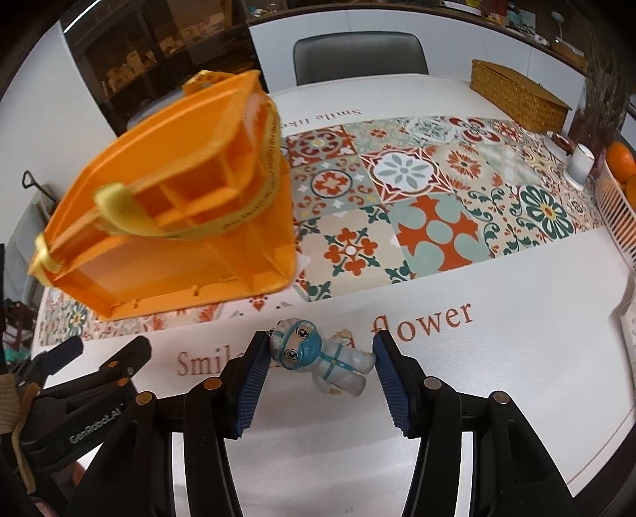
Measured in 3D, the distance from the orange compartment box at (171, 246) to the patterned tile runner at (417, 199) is 243 mm.
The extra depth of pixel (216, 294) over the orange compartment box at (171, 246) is 54 mm.
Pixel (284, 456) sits 150 mm from the camera.
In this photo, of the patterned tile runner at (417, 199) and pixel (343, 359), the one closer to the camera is pixel (343, 359).
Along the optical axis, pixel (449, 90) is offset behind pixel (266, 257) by 221 mm.
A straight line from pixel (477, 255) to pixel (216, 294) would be 252 mm long.
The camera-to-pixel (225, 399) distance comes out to 70 mm.
